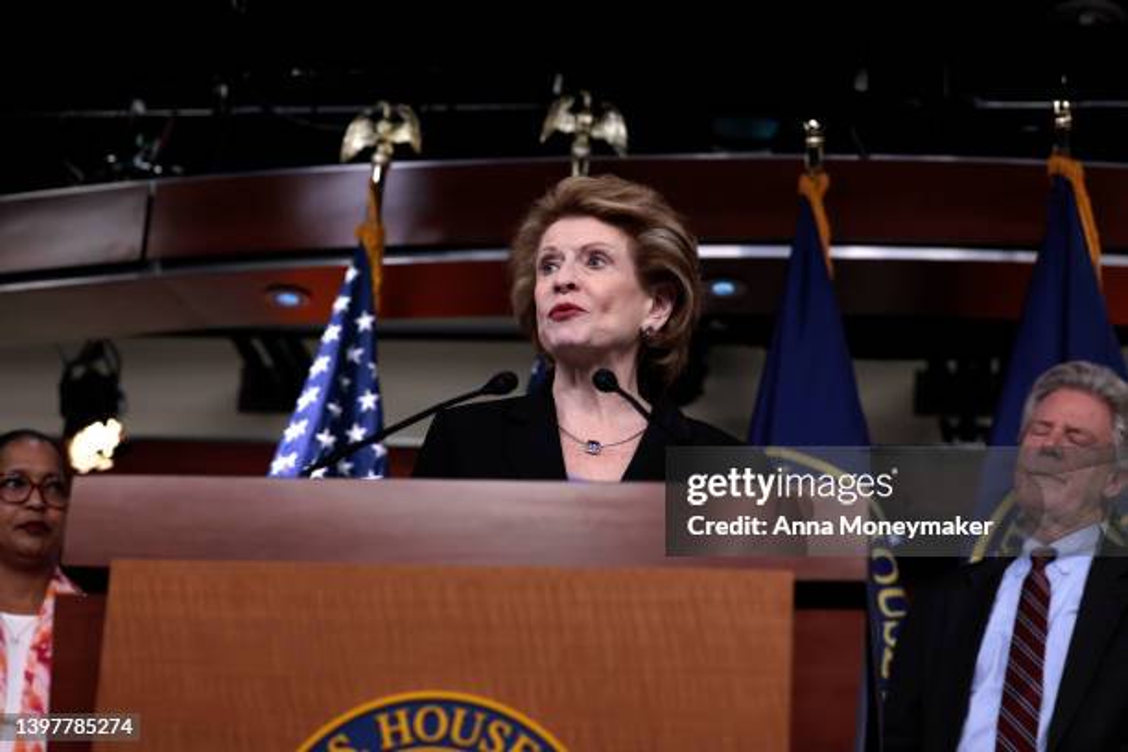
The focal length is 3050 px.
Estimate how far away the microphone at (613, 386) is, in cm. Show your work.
Edge pixels: (594, 372), (685, 441)
True size across the line of sight ~ 14.4 cm
Size in the image = sqrt((685 - 594)**2 + (441 - 372)**2) = 114 px
Distance from the camera = focal length * true size / size in the image = 3050 * 14.4 / 114 = 385.3 cm
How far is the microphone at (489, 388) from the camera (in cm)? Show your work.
Edge pixels: (304, 477), (517, 376)
True size across the line of sight ~ 28.2 cm
Size in the image = sqrt((517 - 304)**2 + (477 - 376)**2) = 236 px
Distance from the camera = focal length * true size / size in the image = 3050 * 28.2 / 236 = 364.4 cm
